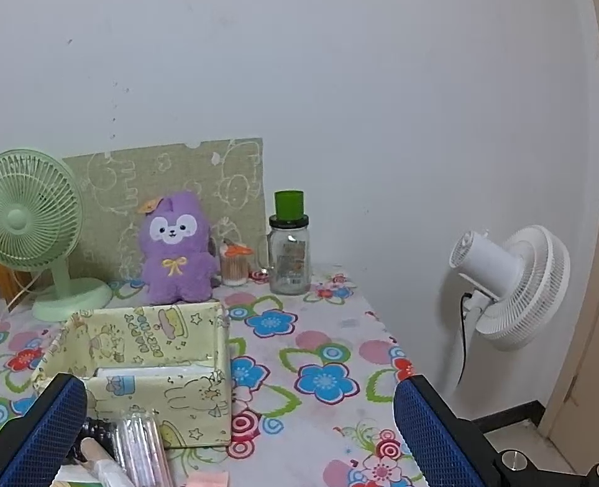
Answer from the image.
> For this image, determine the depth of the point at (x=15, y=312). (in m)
0.612
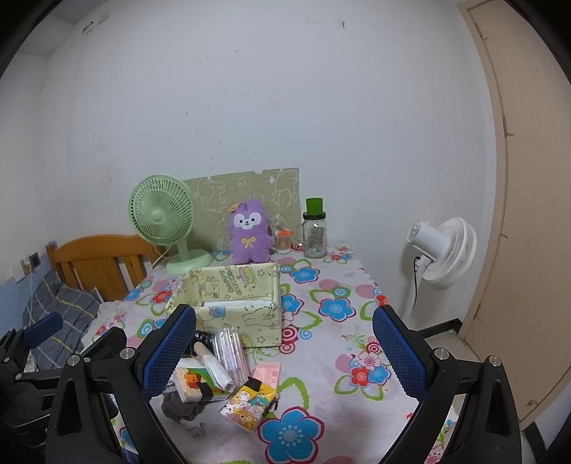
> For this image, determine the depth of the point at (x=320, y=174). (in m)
0.751
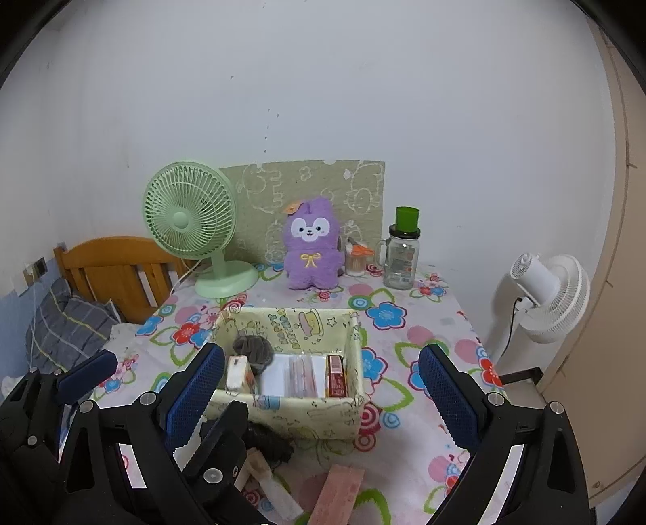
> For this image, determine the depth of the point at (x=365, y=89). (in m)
0.474
